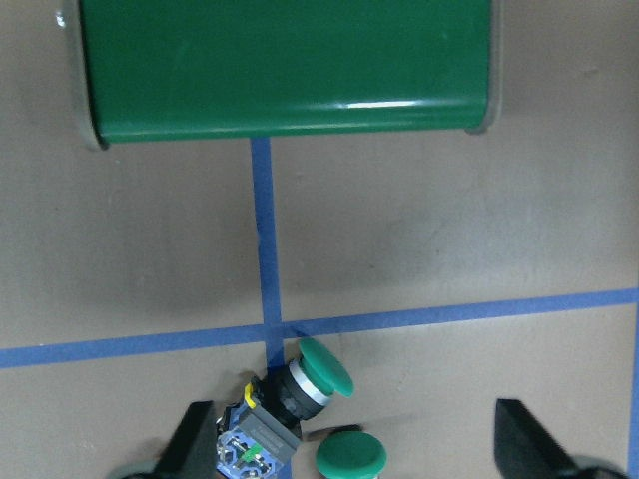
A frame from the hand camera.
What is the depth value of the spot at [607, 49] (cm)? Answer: 27.0 centimetres
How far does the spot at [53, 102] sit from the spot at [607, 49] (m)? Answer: 0.305 metres
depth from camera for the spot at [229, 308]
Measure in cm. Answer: 25.0 centimetres
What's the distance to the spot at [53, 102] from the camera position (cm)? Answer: 22.2 centimetres
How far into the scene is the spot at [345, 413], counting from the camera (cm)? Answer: 27.0 centimetres
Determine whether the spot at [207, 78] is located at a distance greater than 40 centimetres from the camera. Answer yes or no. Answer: no
